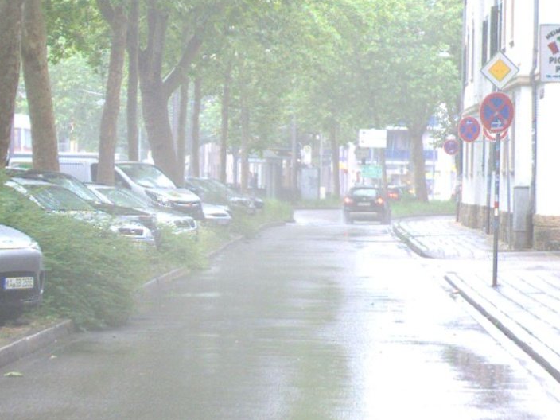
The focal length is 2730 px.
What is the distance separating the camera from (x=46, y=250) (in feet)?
84.5

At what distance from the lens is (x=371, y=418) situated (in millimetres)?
38827

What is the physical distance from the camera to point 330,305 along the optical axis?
33108 millimetres

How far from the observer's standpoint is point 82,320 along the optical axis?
86.8 ft

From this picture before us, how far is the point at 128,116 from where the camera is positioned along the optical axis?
59.7 metres

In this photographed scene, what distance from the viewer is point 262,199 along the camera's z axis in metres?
77.6

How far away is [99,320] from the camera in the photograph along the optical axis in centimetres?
2697
